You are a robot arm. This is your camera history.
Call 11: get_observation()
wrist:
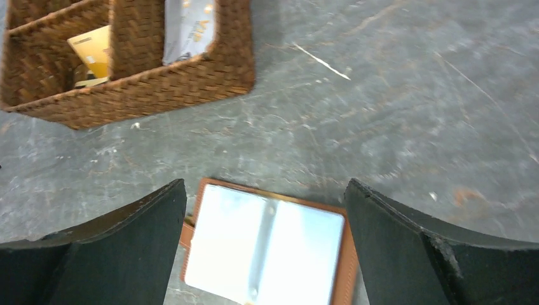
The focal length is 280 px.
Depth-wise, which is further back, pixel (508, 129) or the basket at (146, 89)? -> Looks like the basket at (146, 89).
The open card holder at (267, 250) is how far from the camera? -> Estimated at 0.238 m.
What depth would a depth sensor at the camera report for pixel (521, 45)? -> It's 0.214 m away.
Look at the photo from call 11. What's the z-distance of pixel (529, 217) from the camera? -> Its depth is about 0.196 m.
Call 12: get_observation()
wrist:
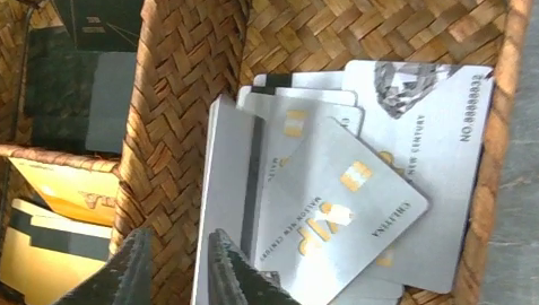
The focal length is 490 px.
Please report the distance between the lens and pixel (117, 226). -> That's 0.162 m.
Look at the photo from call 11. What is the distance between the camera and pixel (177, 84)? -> The depth is 0.248 m.
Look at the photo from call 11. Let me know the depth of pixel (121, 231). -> Roughly 0.083 m from the viewpoint.
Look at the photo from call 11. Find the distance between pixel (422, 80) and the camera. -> Close to 0.232 m.
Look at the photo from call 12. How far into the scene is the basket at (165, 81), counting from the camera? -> It's 0.177 m away.
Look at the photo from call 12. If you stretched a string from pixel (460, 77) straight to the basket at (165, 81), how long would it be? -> It's about 0.110 m.
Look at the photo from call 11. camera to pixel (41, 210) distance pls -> Pixel (41, 210) sits about 0.350 m away.
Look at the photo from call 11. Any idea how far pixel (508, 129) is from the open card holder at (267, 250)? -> Best guess: 0.213 m.
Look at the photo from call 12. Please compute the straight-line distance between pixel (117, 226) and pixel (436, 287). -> That's roughly 0.121 m.
